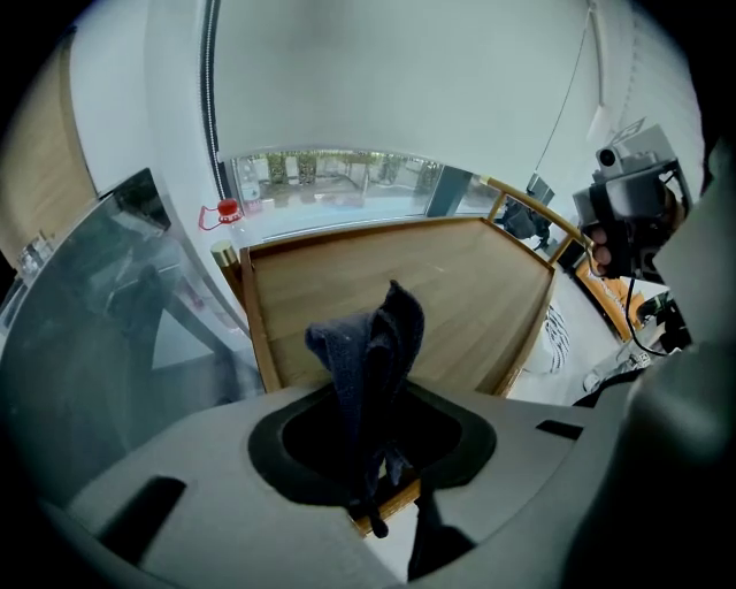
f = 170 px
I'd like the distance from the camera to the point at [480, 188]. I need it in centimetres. 105.0 centimeters
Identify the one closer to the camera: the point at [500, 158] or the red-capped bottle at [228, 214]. The red-capped bottle at [228, 214]
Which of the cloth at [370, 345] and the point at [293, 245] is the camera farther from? The point at [293, 245]
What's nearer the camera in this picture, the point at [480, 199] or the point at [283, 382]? The point at [283, 382]
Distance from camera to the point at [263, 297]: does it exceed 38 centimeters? No
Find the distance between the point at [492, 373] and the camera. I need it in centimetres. 15.6 centimeters
